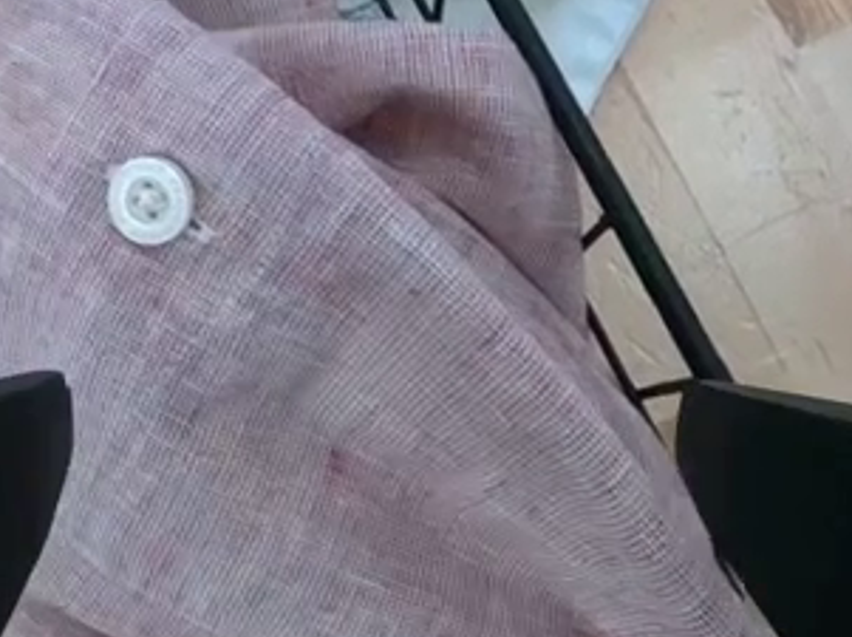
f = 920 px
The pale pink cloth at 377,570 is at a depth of 0.15 meters.
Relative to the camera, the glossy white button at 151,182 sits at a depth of 0.14 meters.
